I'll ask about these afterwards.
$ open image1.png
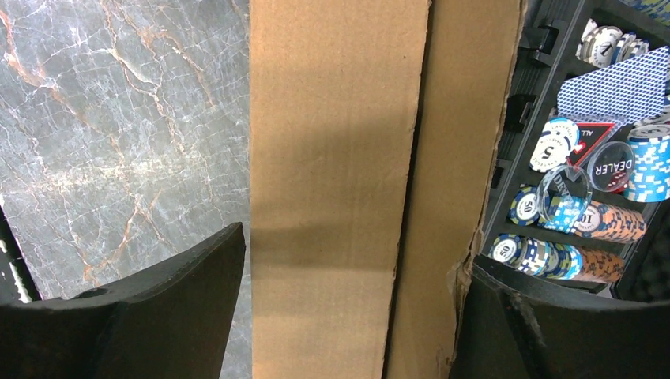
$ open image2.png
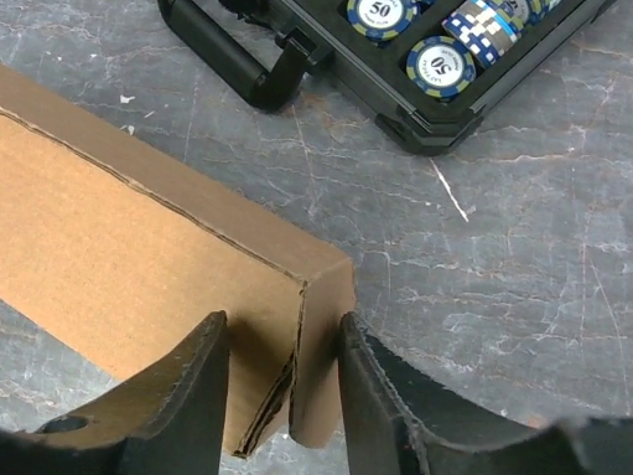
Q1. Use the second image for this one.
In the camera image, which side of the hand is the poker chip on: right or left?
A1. right

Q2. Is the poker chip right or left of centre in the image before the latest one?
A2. right

